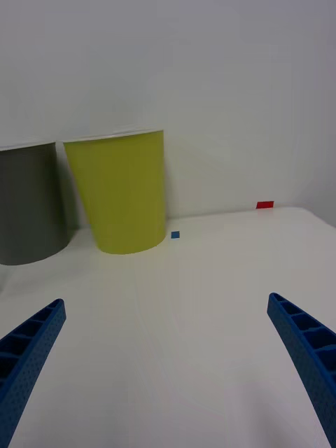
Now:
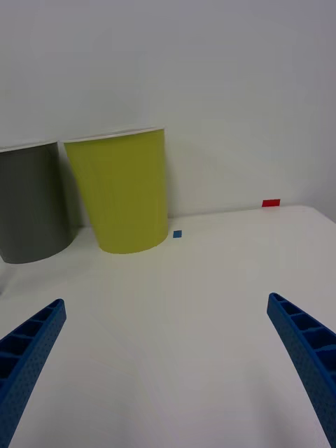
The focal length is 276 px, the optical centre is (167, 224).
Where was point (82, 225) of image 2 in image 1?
[79, 226]
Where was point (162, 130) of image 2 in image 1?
[162, 131]
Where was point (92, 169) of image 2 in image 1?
[92, 169]
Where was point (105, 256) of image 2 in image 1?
[103, 257]
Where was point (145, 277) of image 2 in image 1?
[145, 277]
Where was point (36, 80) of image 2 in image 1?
[34, 80]
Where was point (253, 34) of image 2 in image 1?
[249, 40]
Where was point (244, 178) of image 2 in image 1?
[240, 180]
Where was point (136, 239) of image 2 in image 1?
[134, 239]
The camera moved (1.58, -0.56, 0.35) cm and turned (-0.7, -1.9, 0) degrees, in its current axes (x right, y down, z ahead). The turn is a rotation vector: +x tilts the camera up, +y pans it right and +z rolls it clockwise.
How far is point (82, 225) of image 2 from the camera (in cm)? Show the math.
Match in image 1: (79, 226)
Lens distortion: small
With the camera's turn undone = (79, 226) rotated by (0.7, 1.9, 0) degrees = (89, 223)
Parallax in x = 89 - 82 = 7 px, too small to triangulate
Estimated depth ≈ 72.3 cm
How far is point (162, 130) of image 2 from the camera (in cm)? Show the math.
Match in image 1: (162, 131)
Lens distortion: small
With the camera's turn undone = (162, 131) rotated by (0.7, 1.9, 0) degrees = (171, 127)
Parallax in x = 171 - 162 = 9 px, too small to triangulate
Estimated depth ≈ 51.8 cm
